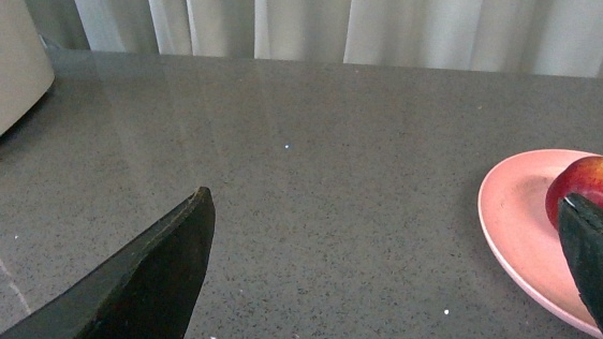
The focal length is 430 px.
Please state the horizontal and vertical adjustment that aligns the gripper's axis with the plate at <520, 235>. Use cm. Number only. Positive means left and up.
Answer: -15.9, -22.7
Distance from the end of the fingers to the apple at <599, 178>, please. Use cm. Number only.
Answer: 33.5
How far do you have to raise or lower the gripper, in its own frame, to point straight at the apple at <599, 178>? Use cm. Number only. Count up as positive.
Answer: -15.7
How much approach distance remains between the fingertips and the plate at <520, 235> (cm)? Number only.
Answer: 21.2
